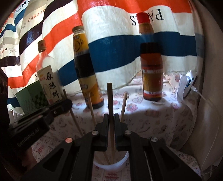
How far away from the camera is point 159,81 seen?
199 mm

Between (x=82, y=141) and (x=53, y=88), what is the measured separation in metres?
0.216

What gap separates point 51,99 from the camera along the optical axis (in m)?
0.224

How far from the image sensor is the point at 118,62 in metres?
0.156

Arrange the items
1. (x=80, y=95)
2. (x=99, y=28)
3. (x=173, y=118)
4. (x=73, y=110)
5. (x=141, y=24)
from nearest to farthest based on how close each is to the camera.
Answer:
(x=99, y=28)
(x=141, y=24)
(x=173, y=118)
(x=73, y=110)
(x=80, y=95)

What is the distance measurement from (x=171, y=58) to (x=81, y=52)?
226mm

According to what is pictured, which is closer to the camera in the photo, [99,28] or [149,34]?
[99,28]

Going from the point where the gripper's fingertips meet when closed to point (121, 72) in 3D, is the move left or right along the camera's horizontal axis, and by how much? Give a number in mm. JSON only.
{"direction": "right", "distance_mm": 19}

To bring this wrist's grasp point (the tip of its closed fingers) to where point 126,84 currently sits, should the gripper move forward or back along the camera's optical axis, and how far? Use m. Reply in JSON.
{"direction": "forward", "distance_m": 0.056}

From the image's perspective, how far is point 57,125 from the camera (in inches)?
9.70

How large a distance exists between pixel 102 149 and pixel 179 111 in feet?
0.752

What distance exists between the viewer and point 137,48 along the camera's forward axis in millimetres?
193

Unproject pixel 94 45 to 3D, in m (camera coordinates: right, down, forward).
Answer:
(-0.032, -0.093, 0.141)

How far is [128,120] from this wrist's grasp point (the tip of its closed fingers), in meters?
0.096

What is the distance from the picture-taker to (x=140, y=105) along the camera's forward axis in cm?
21.9

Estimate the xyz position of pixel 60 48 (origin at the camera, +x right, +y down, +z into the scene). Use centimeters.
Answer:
(-15.4, -13.9, 20.2)

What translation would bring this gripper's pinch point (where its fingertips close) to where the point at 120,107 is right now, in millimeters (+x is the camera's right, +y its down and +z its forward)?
(26, 1, 102)

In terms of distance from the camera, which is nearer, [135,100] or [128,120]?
[128,120]

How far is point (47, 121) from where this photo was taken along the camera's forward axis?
7.2 cm

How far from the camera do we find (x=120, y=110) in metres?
0.222

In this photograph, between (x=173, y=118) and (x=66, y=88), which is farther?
(x=66, y=88)

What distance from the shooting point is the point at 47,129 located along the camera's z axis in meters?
0.070

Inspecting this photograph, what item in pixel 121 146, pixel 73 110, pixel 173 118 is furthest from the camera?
pixel 73 110

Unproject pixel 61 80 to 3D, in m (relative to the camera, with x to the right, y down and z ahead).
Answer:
(-0.173, -0.048, 0.260)

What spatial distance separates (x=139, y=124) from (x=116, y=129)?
15.7 centimetres

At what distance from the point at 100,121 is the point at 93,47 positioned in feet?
0.582

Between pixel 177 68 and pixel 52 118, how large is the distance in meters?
0.274
